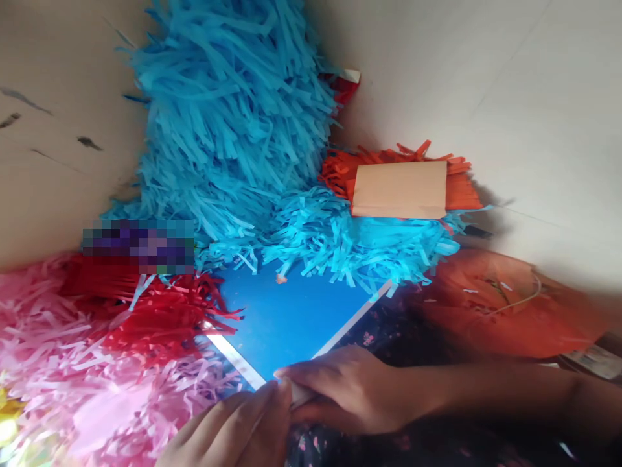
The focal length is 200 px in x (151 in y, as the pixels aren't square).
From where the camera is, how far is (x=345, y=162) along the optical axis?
46.9 centimetres

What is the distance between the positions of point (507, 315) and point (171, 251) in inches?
32.94

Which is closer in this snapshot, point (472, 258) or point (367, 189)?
point (367, 189)

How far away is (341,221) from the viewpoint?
416 millimetres

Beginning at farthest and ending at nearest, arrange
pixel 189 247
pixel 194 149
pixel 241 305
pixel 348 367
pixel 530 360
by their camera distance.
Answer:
pixel 530 360 → pixel 189 247 → pixel 241 305 → pixel 194 149 → pixel 348 367

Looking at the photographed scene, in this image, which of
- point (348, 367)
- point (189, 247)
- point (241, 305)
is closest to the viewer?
point (348, 367)

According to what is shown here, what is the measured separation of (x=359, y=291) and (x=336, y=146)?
467 mm

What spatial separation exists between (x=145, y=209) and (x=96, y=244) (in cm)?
12.0

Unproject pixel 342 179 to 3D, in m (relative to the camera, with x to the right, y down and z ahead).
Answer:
(0.071, -0.163, 0.473)

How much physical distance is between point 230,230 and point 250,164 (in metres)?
0.172

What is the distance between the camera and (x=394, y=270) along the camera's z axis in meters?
0.365

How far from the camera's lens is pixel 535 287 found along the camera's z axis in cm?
55.5

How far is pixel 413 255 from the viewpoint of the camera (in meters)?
0.369

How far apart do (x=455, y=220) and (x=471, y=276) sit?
33.4cm

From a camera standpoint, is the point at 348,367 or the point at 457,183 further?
the point at 457,183

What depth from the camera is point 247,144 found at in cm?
33.5

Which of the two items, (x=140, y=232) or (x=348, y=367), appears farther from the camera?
(x=140, y=232)

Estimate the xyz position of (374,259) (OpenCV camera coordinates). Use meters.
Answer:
(0.113, 0.062, 0.371)

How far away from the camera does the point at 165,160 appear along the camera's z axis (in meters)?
0.367

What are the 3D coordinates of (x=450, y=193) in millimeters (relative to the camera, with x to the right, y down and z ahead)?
(273, -105, 413)

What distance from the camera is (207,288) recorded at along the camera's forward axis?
1.327ft

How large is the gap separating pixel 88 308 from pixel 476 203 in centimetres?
82.3

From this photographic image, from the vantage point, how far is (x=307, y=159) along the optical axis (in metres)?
0.415
